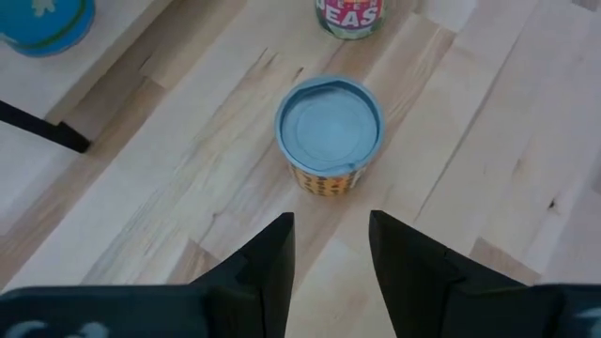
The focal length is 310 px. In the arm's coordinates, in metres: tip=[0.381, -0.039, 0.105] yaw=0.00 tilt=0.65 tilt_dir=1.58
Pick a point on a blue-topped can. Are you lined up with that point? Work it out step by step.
Blue-topped can: pixel (44, 24)
Spot straight below the gripper: (319, 246)
Error right in the picture ≈ -0.180 m
Error up in the picture ≈ 0.137 m
Picture right, in the arm's axes = (cos(yaw), sin(yaw)) = (cos(0.00), sin(0.00)) = (1.000, 0.000)
Picture up, in the arm's axes = (-sin(yaw), cos(yaw)) = (0.000, 1.000)
Move = error right × picture right + error up × picture up = -0.180 × (1.000, 0.000) + 0.137 × (0.000, 1.000) = (-0.180, 0.137) m
Target = tip + move = (0.381, -0.039) + (-0.180, 0.137) = (0.201, 0.098) m
Distance to move = √((-0.180)² + 0.137²) = 0.226 m
Lined up (within 0.02 m)? 0.226 ≥ 0.02, so no
